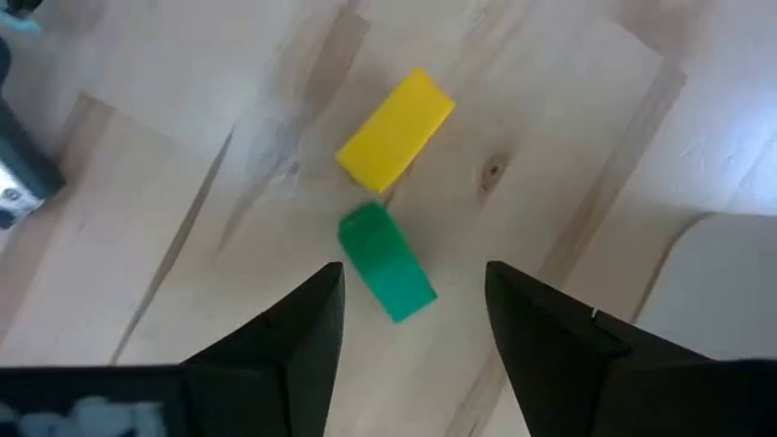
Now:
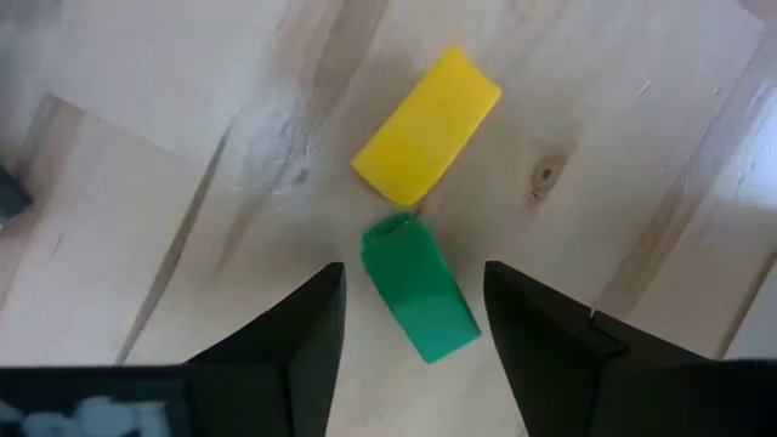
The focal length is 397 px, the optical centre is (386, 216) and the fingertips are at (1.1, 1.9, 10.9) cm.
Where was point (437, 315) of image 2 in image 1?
[401, 282]
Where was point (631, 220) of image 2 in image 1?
[562, 210]
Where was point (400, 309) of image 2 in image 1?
[371, 278]
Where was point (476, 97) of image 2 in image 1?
[434, 109]
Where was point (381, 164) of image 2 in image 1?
[359, 158]
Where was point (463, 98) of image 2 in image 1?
[423, 110]
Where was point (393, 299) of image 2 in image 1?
[366, 270]
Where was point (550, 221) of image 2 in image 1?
[496, 210]
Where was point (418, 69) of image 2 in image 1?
[390, 85]
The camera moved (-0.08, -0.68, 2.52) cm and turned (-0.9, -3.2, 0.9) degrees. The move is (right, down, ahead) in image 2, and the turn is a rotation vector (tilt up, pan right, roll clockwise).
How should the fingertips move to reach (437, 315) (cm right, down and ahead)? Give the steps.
Same point in image 1: (401, 282)
Lens distortion: small
Without the rotation = (401, 282) rotated by (0.9, 3.2, -0.9) degrees = (424, 275)
Disparity in y = 275 - 315 = -40 px
Pixels from centre = 275 - 216 = 59 px
Depth = (focal length * move down - pixels from centre * move ahead) / disparity = (397 * (-0.68) - 59 * 2.52) / (-40) = (-269.96 - 148.68) / (-40) = -418.64 / (-40) = 10.5 cm
Right of the camera = (x - centre x) * depth / focal length = (437 - 386) * 10.5 / 397 = 1.3 cm
Down from the camera = (y - centre y) * depth / focal length = (315 - 216) * 10.5 / 397 = 2.6 cm
From the fingertips = (right, down, depth) - fingertips = (1.3, 2.6, 10.5) - (1.1, 1.9, 10.9) = (0.2, 0.7, -0.4) cm
Between the fingers? yes
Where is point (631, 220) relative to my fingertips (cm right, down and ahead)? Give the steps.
Same point in image 1: (562, 210)
Lens distortion: small
Without the rotation = (562, 210) rotated by (0.9, 3.2, -0.9) degrees = (589, 200)
Disparity in x = 589 - 631 = -42 px
Pixels from centre = 589 - 386 = 203 px
Depth = (focal length * move right - pixels from centre * move ahead) / disparity = (397 * (-0.08) - 203 * 2.52) / (-42) = (-31.76 - 511.56) / (-42) = -543.32 / (-42) = 12.9 cm
Right of the camera = (x - centre x) * depth / focal length = (631 - 386) * 12.9 / 397 = 8.0 cm
Down from the camera = (y - centre y) * depth / focal length = (220 - 216) * 12.9 / 397 = 0.1 cm
From the fingertips = (right, down, depth) - fingertips = (8.0, 0.1, 12.9) - (1.1, 1.9, 10.9) = (6.9, -1.8, 2.0) cm
Between the fingers? no
